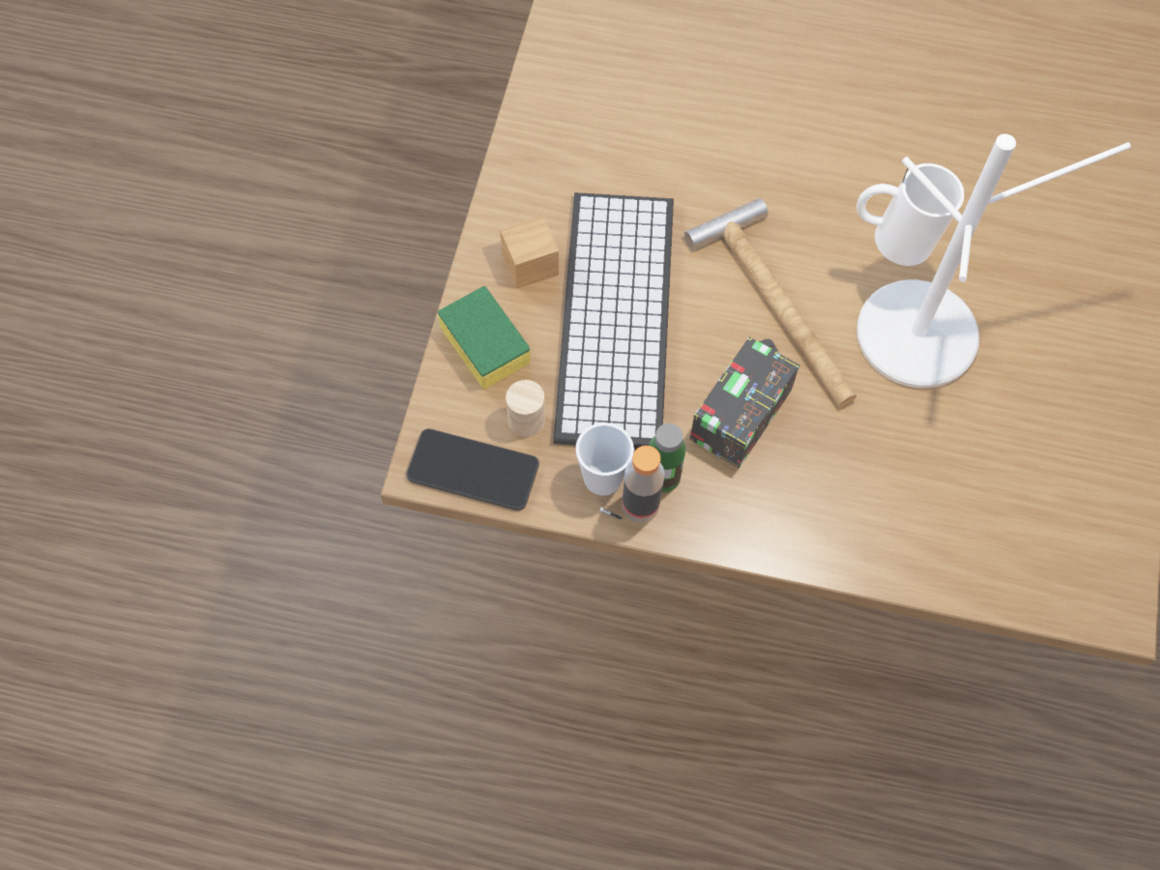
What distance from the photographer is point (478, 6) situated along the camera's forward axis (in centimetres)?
304.7

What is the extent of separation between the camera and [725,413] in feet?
5.301

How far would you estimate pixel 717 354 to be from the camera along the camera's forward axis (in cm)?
172.6

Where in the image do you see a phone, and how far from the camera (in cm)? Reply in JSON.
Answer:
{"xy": [473, 469], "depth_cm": 164.7}

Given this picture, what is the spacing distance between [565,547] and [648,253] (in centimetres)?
86.6

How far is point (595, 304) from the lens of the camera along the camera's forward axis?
5.692 feet

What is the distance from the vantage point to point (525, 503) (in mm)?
1630

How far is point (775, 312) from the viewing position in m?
1.737

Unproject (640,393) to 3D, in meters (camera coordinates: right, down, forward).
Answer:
(0.073, -0.050, 1.682)

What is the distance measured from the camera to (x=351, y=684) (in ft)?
7.868

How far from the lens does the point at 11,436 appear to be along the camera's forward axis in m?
2.594

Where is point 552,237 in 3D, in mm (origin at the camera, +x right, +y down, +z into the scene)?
(-34, -246, 1730)

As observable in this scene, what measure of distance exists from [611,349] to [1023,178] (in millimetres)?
612

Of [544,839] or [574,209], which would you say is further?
[544,839]

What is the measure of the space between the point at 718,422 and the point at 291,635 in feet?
3.678

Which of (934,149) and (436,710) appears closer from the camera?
(934,149)

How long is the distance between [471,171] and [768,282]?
1259mm

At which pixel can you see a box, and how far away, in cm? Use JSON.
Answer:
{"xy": [743, 402], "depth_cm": 162.2}
